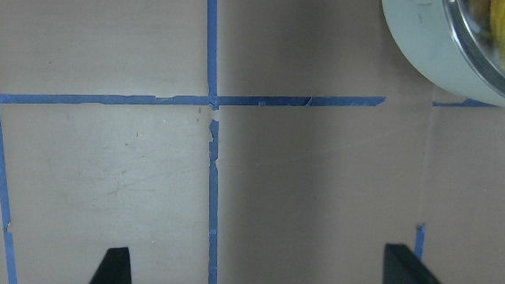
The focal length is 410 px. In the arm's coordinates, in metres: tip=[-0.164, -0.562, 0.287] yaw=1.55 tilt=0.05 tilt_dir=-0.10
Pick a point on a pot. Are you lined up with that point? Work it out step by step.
Pot: at (420, 25)
Spot straight below the gripper: (235, 116)
Gap right in the image ≈ 0.147 m
Gap up in the image ≈ 0.090 m
Image right, in the arm's axes = (cos(yaw), sin(yaw)) = (cos(1.55), sin(1.55)) = (0.021, 1.000)
Image up, in the arm's axes = (-sin(yaw), cos(yaw)) = (-1.000, 0.021)
Move = gap right × image right + gap up × image up = 0.147 × (0.021, 1.000) + 0.090 × (-1.000, 0.021) = (-0.087, 0.149) m
Target = tip + move = (-0.164, -0.562) + (-0.087, 0.149) = (-0.251, -0.413) m
Distance to move = √((-0.087)² + 0.149²) = 0.173 m
Lined up (within 0.02 m)? 0.173 ≥ 0.02, so no
